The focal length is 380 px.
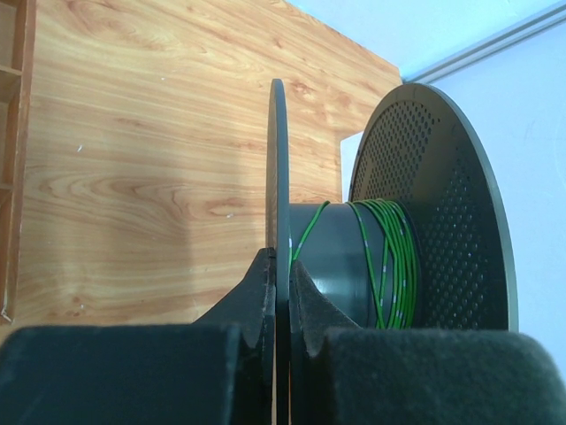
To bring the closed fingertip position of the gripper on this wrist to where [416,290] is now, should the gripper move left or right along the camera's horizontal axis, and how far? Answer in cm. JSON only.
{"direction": "right", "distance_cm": 5.5}

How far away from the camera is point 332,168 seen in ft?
1.954

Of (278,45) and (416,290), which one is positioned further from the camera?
(278,45)

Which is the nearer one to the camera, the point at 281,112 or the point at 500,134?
the point at 281,112

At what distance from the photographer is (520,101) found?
0.760 meters

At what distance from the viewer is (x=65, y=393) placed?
0.030m

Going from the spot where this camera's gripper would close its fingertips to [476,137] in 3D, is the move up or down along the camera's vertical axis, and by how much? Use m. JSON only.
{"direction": "up", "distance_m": 0.046}

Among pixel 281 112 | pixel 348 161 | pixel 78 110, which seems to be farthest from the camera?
pixel 348 161

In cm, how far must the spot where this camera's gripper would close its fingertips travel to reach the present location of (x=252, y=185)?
32.7

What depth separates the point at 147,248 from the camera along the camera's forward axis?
35.6cm

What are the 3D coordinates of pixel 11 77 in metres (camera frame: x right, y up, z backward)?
(-0.191, 0.095, -0.268)

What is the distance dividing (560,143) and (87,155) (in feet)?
2.606

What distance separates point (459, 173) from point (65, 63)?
350mm

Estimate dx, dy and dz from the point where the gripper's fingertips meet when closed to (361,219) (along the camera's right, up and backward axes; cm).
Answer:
(3.6, 1.7, -2.8)

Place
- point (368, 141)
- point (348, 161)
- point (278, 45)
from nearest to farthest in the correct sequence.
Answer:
point (368, 141), point (278, 45), point (348, 161)

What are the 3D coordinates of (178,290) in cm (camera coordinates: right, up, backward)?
(-10.1, -7.6, -36.9)

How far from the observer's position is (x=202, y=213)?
409mm

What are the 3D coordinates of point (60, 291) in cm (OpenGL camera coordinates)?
(-17.5, -6.2, -29.8)

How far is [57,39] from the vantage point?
1.115 ft

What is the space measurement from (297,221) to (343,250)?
0.024 meters

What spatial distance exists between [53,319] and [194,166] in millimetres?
196

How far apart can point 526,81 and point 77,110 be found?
804mm

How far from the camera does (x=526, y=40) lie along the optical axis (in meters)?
0.754

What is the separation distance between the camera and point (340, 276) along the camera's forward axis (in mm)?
160

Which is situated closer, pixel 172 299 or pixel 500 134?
pixel 172 299

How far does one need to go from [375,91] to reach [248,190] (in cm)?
42.6

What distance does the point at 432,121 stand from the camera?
0.502 ft
